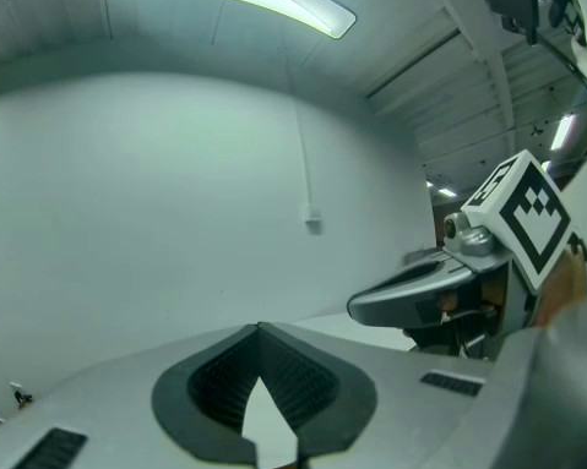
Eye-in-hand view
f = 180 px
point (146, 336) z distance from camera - 56.7 centimetres
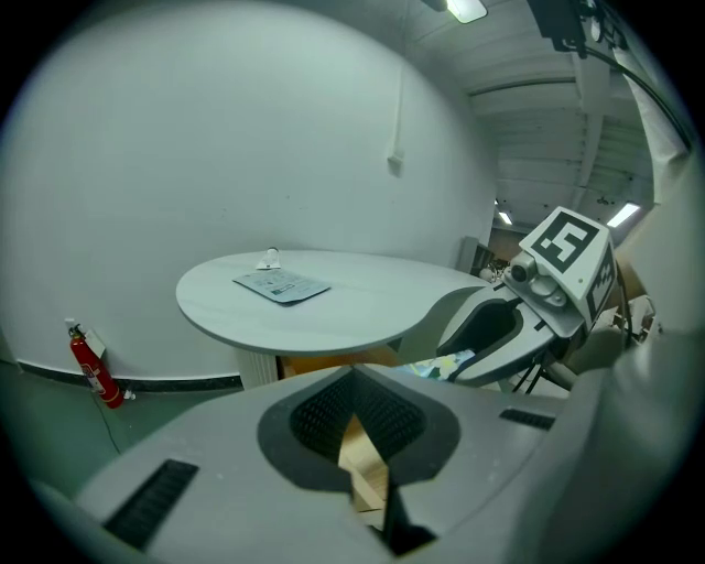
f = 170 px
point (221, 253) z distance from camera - 55.6 centimetres
